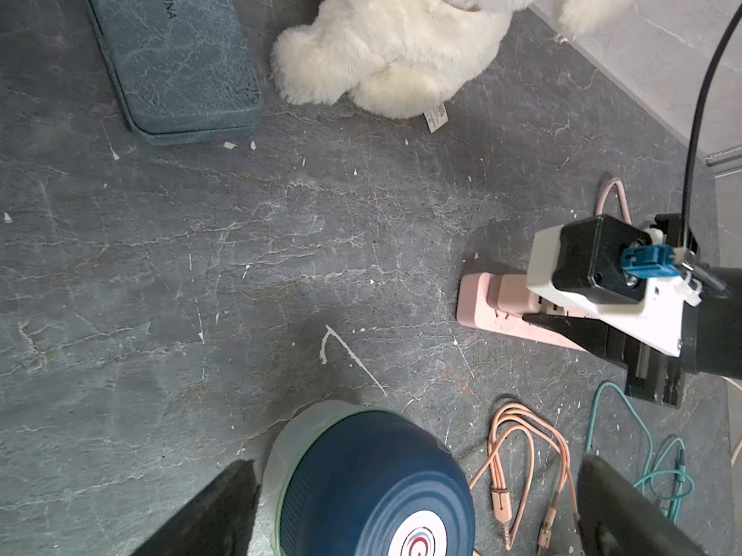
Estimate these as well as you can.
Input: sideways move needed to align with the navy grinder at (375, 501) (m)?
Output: left: 0.016 m
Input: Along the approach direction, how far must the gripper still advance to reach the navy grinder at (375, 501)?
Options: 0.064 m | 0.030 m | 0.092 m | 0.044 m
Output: 0.030 m
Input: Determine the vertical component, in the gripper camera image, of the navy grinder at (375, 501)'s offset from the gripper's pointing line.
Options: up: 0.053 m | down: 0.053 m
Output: down: 0.053 m
